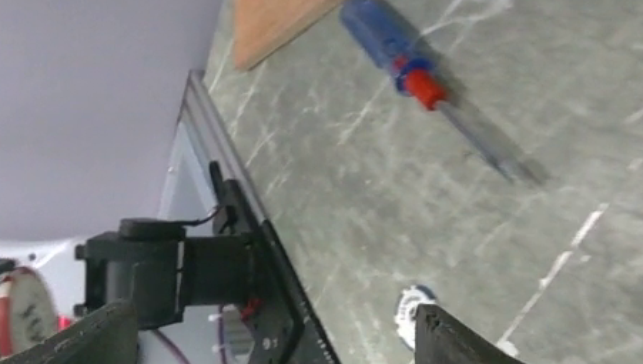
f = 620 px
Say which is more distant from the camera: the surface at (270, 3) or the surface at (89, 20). The surface at (89, 20)
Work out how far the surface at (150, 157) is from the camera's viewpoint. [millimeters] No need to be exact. 805mm
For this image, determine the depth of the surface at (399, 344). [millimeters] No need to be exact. 380mm
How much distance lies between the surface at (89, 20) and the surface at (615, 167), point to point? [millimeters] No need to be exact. 576mm
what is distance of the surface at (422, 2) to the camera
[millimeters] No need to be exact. 380mm
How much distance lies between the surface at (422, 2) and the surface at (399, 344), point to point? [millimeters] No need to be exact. 208mm
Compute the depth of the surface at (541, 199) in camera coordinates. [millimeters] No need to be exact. 294mm
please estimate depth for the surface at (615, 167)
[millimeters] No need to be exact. 262mm
